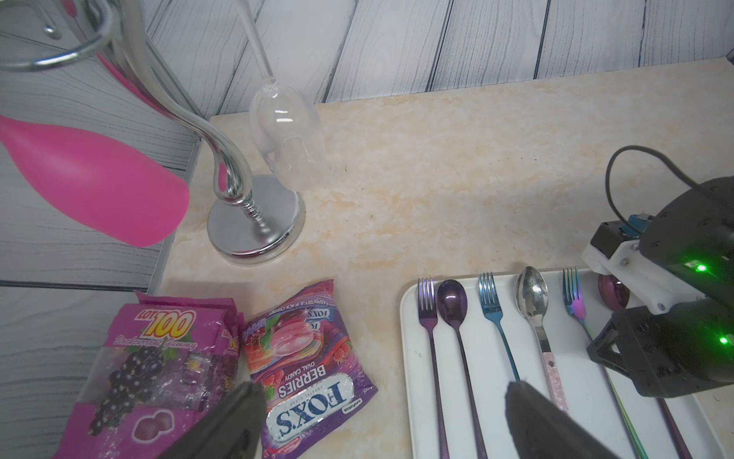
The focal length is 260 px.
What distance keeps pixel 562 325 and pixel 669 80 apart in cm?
57.7

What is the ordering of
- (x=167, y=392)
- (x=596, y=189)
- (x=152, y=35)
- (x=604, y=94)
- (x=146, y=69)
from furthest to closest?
(x=604, y=94) → (x=152, y=35) → (x=596, y=189) → (x=167, y=392) → (x=146, y=69)

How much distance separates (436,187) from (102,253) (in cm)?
49.7

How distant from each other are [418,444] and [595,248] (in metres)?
0.265

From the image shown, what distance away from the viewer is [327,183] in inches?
17.36

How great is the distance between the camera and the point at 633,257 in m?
0.232

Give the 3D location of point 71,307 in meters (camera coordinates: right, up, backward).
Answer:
(-0.374, -0.075, -0.315)

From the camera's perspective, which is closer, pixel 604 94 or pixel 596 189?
pixel 596 189

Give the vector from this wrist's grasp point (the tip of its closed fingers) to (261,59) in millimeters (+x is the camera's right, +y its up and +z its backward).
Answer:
(-87, 181, -102)

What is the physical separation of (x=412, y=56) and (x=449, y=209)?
32.4 cm

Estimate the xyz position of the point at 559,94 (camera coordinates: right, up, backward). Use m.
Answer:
(0.370, 0.276, -0.513)

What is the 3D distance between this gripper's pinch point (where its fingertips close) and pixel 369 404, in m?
0.230

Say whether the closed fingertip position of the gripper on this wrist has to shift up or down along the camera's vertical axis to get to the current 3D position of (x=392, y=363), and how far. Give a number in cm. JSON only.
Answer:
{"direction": "down", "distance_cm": 8.6}

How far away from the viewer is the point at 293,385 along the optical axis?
0.908 feet

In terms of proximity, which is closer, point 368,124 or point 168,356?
point 168,356

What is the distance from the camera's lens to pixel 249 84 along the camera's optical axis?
1.733ft

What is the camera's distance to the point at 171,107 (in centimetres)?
24.2

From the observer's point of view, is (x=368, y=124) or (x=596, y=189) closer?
(x=596, y=189)

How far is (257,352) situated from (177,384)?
0.076m

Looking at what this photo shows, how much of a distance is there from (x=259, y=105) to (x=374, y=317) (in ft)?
0.829

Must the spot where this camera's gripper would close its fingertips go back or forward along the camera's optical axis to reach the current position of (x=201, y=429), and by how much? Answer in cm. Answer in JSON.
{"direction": "back", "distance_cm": 2.8}

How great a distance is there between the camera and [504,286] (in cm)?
34.0

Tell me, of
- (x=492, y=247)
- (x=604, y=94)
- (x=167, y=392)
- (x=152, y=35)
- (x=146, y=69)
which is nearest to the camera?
(x=146, y=69)

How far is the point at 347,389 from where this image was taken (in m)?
0.274

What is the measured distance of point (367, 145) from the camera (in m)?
0.477

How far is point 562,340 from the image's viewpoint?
30.7 cm

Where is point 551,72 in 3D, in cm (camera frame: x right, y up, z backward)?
(38.5, 34.6, -55.7)
